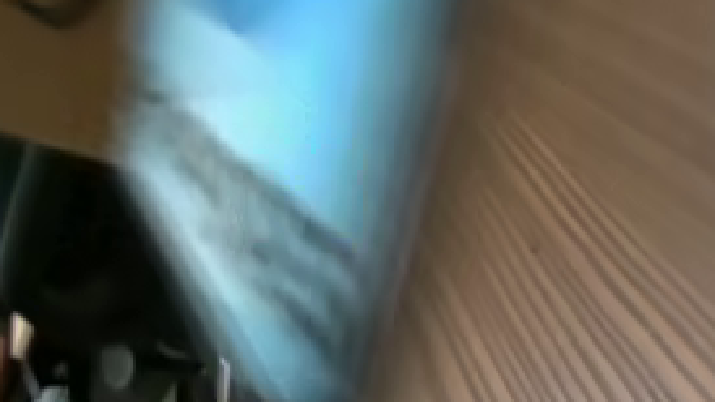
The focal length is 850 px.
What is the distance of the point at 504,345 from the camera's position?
37.4cm

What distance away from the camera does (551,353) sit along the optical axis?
0.349 meters

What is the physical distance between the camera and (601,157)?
0.354 metres

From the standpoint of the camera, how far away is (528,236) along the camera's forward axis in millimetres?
378

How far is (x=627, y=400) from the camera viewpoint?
31.3cm

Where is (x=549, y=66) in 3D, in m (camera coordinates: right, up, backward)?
(0.083, 0.059, -0.394)

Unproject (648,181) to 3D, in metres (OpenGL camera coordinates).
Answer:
(0.104, 0.007, -0.330)

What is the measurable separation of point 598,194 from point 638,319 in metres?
0.055

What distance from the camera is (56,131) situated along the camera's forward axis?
757mm

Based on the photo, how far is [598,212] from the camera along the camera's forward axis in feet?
1.140

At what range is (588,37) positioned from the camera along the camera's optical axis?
377 millimetres

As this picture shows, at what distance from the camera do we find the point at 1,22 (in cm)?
68.9

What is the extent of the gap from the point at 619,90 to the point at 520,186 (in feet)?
0.199

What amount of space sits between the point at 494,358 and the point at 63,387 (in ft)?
7.016

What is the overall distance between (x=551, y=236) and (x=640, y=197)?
0.044 m

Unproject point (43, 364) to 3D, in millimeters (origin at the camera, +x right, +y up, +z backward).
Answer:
(-879, -458, -2257)
